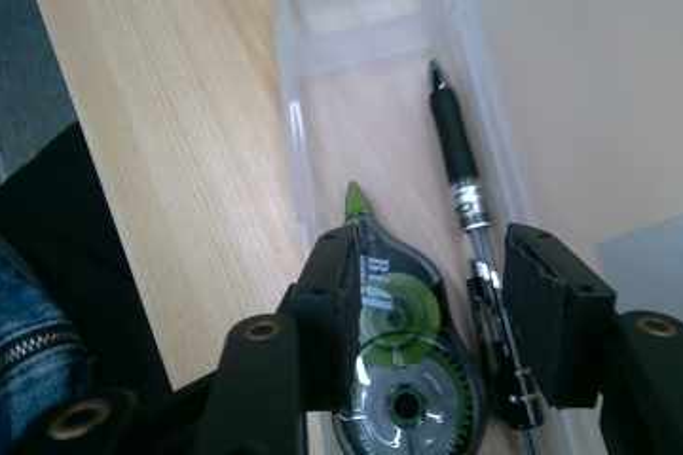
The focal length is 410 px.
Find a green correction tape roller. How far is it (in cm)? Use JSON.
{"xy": [405, 344], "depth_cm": 11.4}
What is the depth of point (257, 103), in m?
0.179
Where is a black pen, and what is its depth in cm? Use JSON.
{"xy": [515, 393], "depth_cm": 13.5}
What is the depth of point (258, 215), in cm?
16.6
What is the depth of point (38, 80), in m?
1.057
